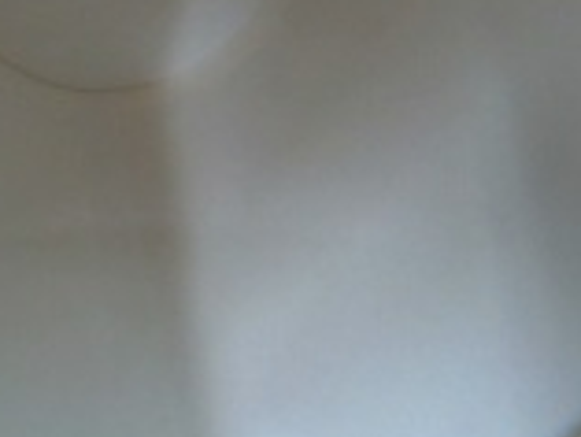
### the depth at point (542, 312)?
approx. 8.9 centimeters

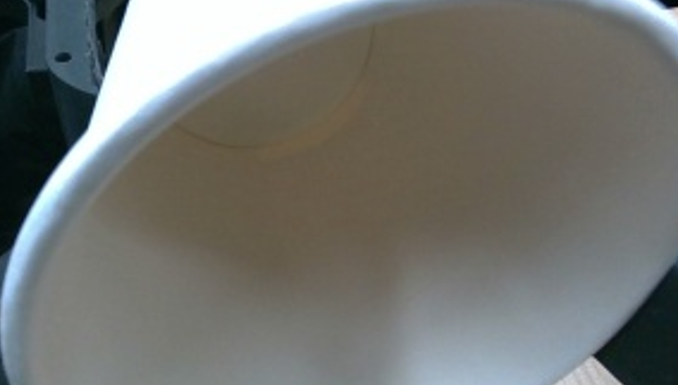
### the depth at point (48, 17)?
approx. 10.0 centimeters

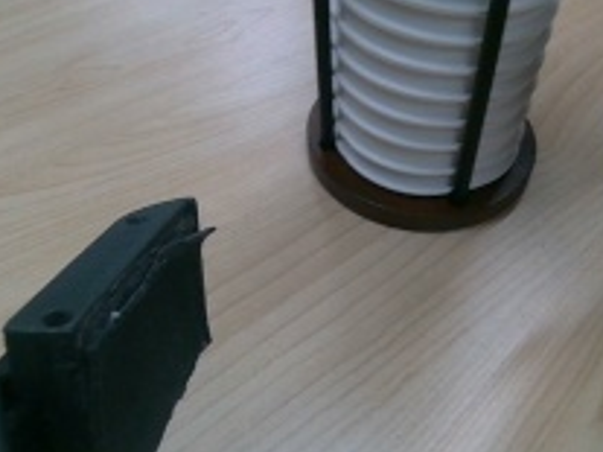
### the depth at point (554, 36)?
approx. 36.0 centimeters

